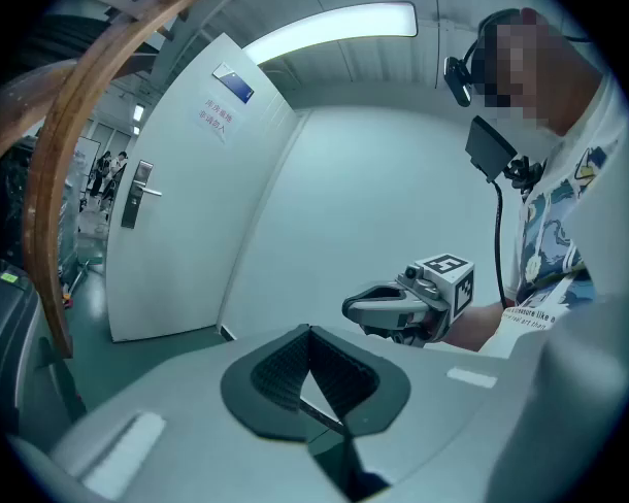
Give me the range from the camera to the surface at [256, 126].
A. 54.1 centimetres B. 82.7 centimetres C. 126.5 centimetres D. 193.3 centimetres
Answer:
B.
Is the surface at [228, 337] nearer the camera than the surface at [426, 303], or is it the reverse?
A. the surface at [228, 337] B. the surface at [426, 303]
Answer:
B.
From where the camera sits, does the surface at [313, 396] lie nearer than the surface at [233, 308]?
A. Yes B. No
Answer:
A.
Camera distance of the surface at [271, 260]?
A. 106.2 centimetres B. 189.3 centimetres C. 59.6 centimetres
Answer:
A.
67 centimetres — is the surface at [268, 229] closer than that to the camera?
A. No B. Yes
Answer:
A.
Give an estimate of the distance between the surface at [268, 229] and the surface at [313, 396].
A. 209.3 centimetres B. 116.3 centimetres
Answer:
B.
